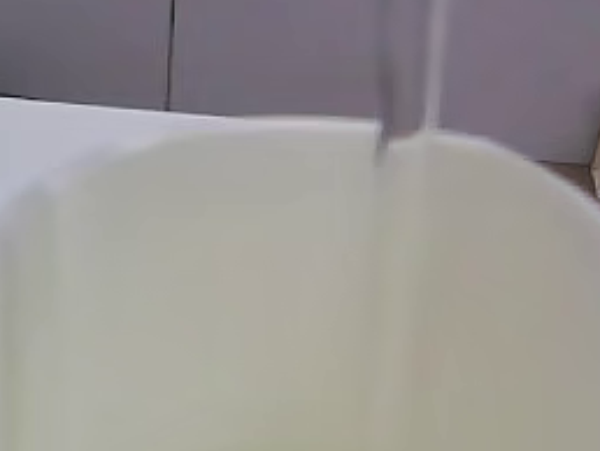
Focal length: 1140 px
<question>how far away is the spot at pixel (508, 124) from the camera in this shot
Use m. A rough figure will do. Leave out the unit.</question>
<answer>2.2</answer>
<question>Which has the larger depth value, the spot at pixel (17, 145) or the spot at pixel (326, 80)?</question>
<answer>spot at pixel (326, 80)</answer>
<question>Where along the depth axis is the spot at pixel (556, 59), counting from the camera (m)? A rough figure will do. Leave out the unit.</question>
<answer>2.2</answer>
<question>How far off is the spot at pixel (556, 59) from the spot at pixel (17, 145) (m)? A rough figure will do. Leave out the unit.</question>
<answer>1.8</answer>
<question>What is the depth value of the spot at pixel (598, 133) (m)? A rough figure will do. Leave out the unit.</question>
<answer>2.2</answer>
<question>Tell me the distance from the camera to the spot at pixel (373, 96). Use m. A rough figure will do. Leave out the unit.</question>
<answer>2.1</answer>
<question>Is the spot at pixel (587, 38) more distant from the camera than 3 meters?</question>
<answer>Nope</answer>
